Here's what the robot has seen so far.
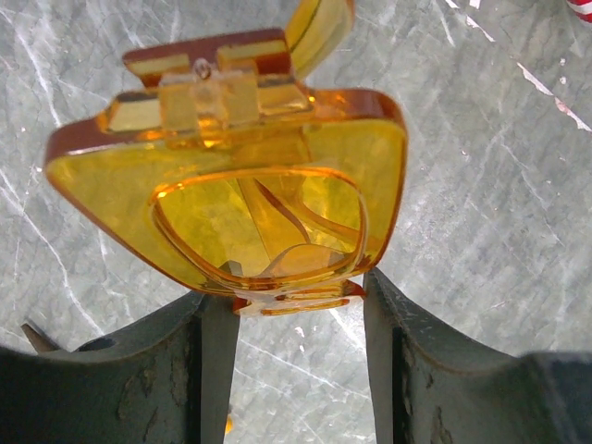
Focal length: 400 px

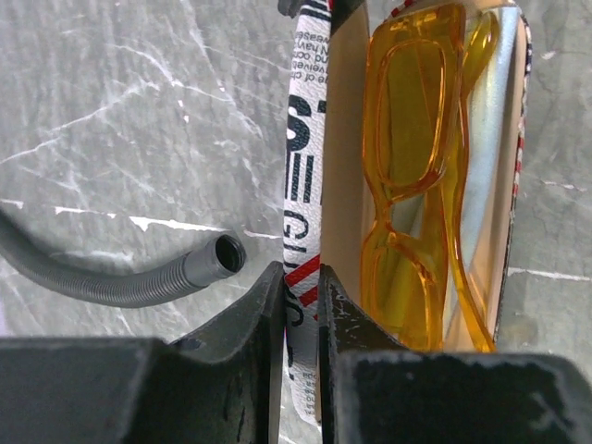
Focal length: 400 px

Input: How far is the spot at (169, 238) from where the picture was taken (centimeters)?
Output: about 28.7 cm
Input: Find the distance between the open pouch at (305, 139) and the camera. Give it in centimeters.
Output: about 11.5 cm
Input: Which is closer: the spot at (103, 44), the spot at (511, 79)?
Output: the spot at (511, 79)
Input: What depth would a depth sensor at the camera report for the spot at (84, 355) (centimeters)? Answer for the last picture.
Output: about 3.5 cm
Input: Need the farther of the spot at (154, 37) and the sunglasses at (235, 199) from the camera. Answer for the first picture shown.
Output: the spot at (154, 37)
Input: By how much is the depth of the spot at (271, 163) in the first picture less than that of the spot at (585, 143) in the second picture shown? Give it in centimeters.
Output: 6.6 cm
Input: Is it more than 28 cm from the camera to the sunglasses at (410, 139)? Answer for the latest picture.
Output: no
